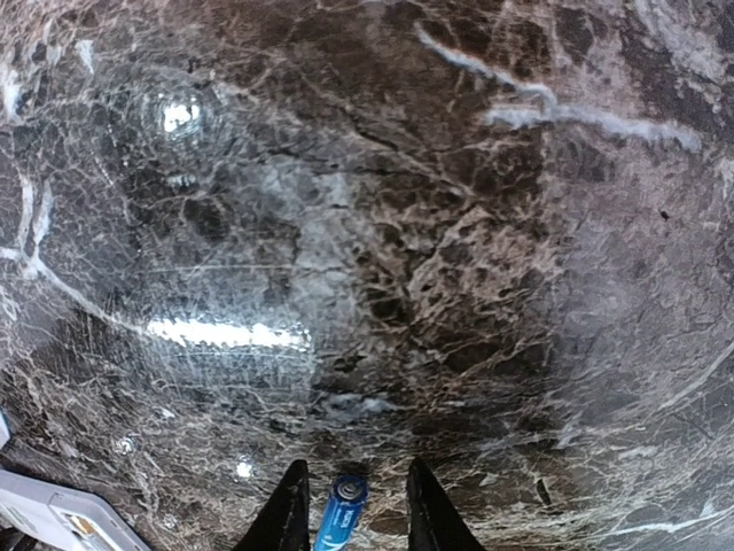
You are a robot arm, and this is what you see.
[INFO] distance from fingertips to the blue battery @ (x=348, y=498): 0.4 inches.
